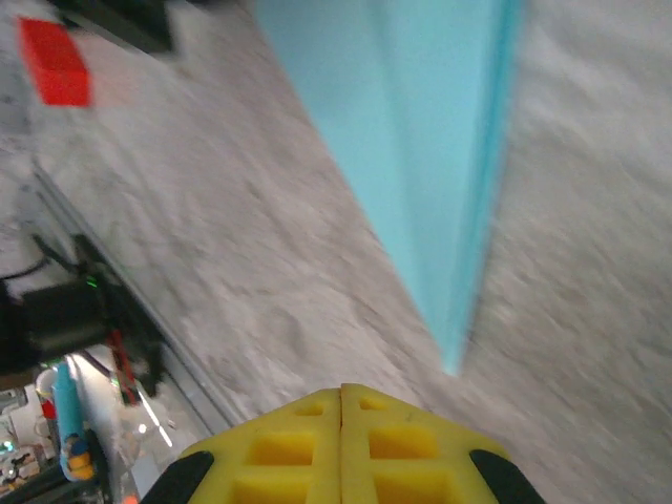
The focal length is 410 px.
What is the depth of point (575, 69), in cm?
7.9
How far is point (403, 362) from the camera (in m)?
0.130
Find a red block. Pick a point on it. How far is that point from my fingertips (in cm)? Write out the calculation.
Where the fingertips would meet: pixel (342, 407), depth ~ 9.3 cm
Red block: pixel (55, 63), depth ~ 28.1 cm
Forward = object depth - fingertip depth = 28.1 - 9.3 = 18.8 cm
Right of the fingertips ~ -19.7 cm
Down from the fingertips ~ -16.6 cm
Distance = sqrt(forward**2 + right**2 + down**2) = sqrt(18.8**2 + (-19.7)**2 + (-16.6)**2) = 31.9 cm
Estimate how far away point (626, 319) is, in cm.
8.2
